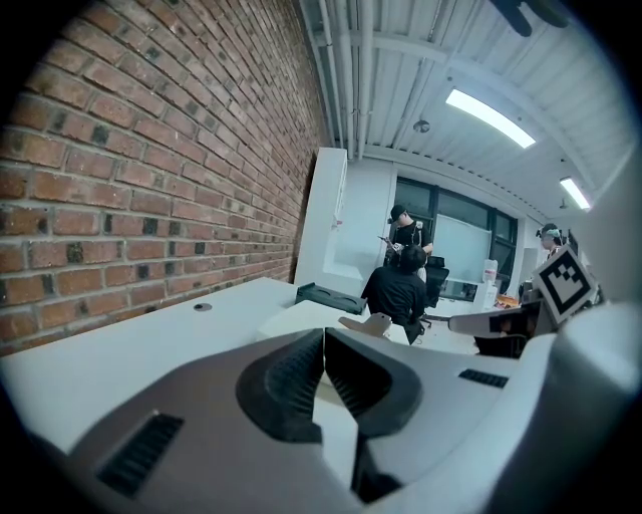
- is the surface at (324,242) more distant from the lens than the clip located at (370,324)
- yep
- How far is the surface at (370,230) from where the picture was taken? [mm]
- 2449 mm from the camera.
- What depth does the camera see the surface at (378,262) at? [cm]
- Depth: 247.4 cm.
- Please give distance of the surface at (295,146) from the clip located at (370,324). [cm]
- 116.5 cm
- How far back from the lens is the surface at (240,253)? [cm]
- The depth is 66.8 cm.
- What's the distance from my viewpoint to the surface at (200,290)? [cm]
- Maybe 46.4 cm.
